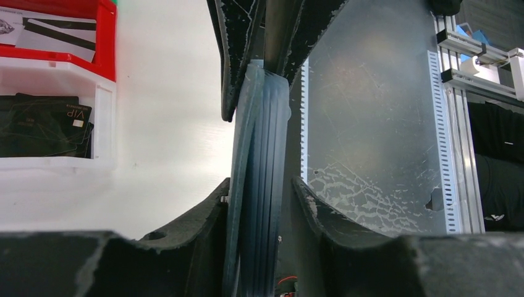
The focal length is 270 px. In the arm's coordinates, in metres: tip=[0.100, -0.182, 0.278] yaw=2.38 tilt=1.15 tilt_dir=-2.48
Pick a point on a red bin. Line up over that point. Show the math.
Red bin: at (105, 43)
Where the gripper would land: (207, 203)
Offset right in the picture ≈ -0.151 m
Offset up in the picture ≈ 0.207 m
Picture right, in the arm's axes = (cos(yaw), sin(yaw)) = (cos(2.38), sin(2.38)) = (-0.724, 0.690)
Picture up, in the arm's axes = (-sin(yaw), cos(yaw)) = (-0.690, -0.724)
Move = offset right × picture right + offset up × picture up = -0.151 × (-0.724, 0.690) + 0.207 × (-0.690, -0.724) = (-0.034, -0.254) m
New position = tip + move = (0.100, -0.182) + (-0.034, -0.254) = (0.066, -0.436) m
Length of the move = √((-0.034)² + (-0.254)²) = 0.256 m
Already lined up (within 0.02 m)? 0.256 ≥ 0.02, so no
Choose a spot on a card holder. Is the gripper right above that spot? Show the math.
Card holder: at (262, 142)
Where the gripper would land: (207, 203)
Offset right in the picture ≈ -0.021 m, after correcting for the viewing angle (in raw pixels, the point is right of the landing spot)
Offset up in the picture ≈ 0.005 m
Picture right, in the arm's axes = (cos(yaw), sin(yaw)) = (cos(2.38), sin(2.38)) = (-0.724, 0.690)
Picture up, in the arm's axes = (-sin(yaw), cos(yaw)) = (-0.690, -0.724)
Move = offset right × picture right + offset up × picture up = -0.021 × (-0.724, 0.690) + 0.005 × (-0.690, -0.724) = (0.012, -0.018) m
New position = tip + move = (0.100, -0.182) + (0.012, -0.018) = (0.112, -0.200) m
Length of the move = √(0.012² + (-0.018)²) = 0.022 m
Lined up (within 0.02 m)? 0.022 ≥ 0.02, so no
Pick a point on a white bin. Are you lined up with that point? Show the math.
White bin: at (102, 105)
Where the gripper would land: (207, 203)
Offset right in the picture ≈ -0.144 m
Offset up in the picture ≈ 0.119 m
Picture right, in the arm's axes = (cos(yaw), sin(yaw)) = (cos(2.38), sin(2.38)) = (-0.724, 0.690)
Picture up, in the arm's axes = (-sin(yaw), cos(yaw)) = (-0.690, -0.724)
Move = offset right × picture right + offset up × picture up = -0.144 × (-0.724, 0.690) + 0.119 × (-0.690, -0.724) = (0.022, -0.186) m
New position = tip + move = (0.100, -0.182) + (0.022, -0.186) = (0.122, -0.368) m
Length of the move = √(0.022² + (-0.186)²) = 0.187 m
Lined up (within 0.02 m)? 0.187 ≥ 0.02, so no
